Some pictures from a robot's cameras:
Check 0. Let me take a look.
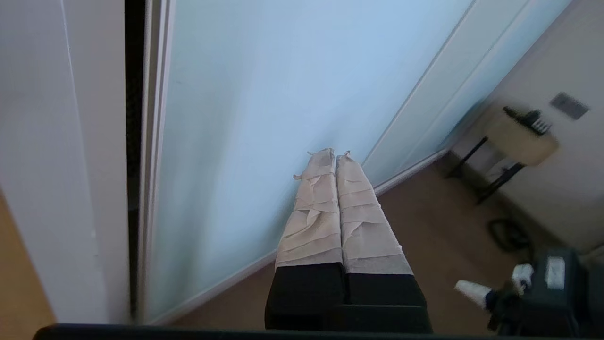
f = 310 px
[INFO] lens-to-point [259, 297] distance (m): 1.15
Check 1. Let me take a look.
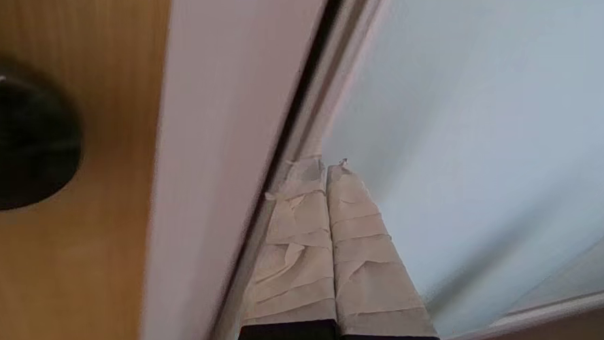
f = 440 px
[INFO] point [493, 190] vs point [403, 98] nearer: point [403, 98]
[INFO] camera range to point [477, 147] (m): 0.55
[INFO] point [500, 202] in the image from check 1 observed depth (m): 0.69
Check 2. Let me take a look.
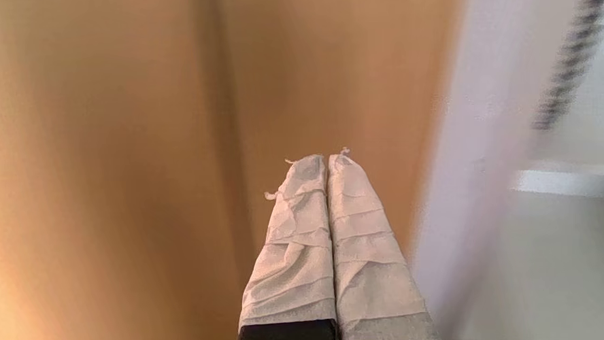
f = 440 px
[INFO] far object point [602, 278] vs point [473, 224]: point [602, 278]
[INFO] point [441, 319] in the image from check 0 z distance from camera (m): 1.40
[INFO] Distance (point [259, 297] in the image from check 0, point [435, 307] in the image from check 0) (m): 0.86
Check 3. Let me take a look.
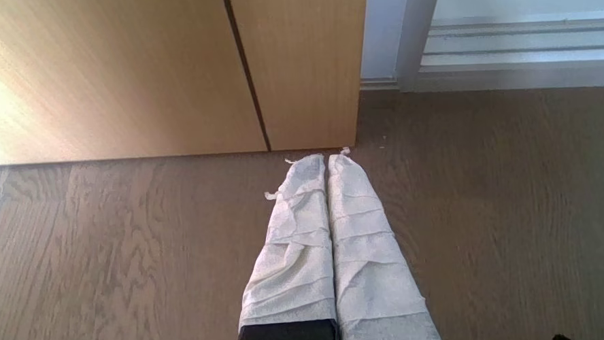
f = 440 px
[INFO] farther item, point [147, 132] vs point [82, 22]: point [147, 132]
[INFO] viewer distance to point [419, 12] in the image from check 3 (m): 0.69
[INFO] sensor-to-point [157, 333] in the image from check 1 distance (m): 0.49
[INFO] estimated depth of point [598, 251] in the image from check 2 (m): 1.05
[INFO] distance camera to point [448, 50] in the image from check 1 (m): 0.41
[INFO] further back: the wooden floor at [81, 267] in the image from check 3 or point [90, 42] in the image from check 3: wooden floor at [81, 267] in the image from check 3
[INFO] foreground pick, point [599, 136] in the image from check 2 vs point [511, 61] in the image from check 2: point [511, 61] in the image from check 2
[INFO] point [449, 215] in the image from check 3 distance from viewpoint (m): 0.76
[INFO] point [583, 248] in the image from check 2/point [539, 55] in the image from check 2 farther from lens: point [583, 248] in the image from check 2
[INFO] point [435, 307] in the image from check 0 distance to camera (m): 1.44
